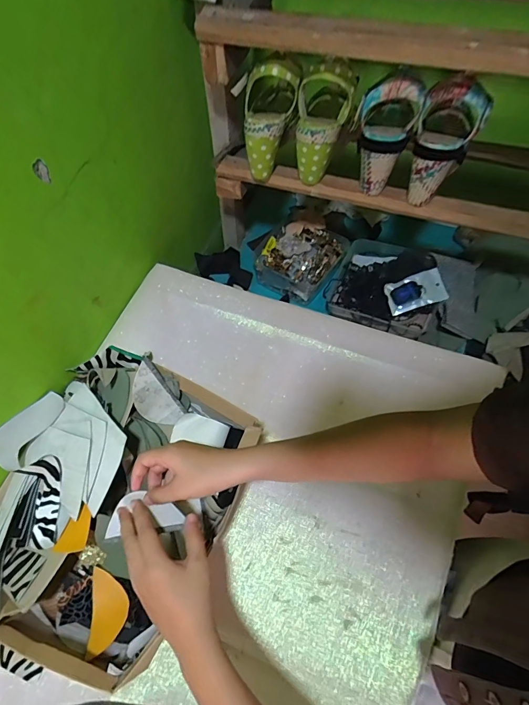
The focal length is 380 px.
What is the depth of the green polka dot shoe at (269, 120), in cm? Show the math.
Edges: (278, 56), (256, 182)
True size across the line of sight: about 19.6 cm
Apparent size = sqrt((278 - 256)^2 + (182 - 56)^2) = 128 px
Distance = focal length * true size / apparent size = 380 * 19.6 / 128 = 58.2 cm
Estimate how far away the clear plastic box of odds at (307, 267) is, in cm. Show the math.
Edges: (319, 225), (283, 294)
True size across the line of sight: about 17.2 cm
Apparent size = sqrt((319 - 283)^2 + (294 - 225)^2) = 78 px
Distance = focal length * true size / apparent size = 380 * 17.2 / 78 = 83.8 cm
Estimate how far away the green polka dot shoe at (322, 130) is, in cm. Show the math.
Edges: (334, 59), (306, 186)
True size across the line of sight: about 19.4 cm
Apparent size = sqrt((334 - 306)^2 + (186 - 59)^2) = 130 px
Distance = focal length * true size / apparent size = 380 * 19.4 / 130 = 56.7 cm
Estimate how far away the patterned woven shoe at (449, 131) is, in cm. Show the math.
Edges: (479, 81), (407, 201)
True size across the line of sight: about 19.1 cm
Apparent size = sqrt((479 - 407)^2 + (201 - 81)^2) = 140 px
Distance = focal length * true size / apparent size = 380 * 19.1 / 140 = 51.8 cm
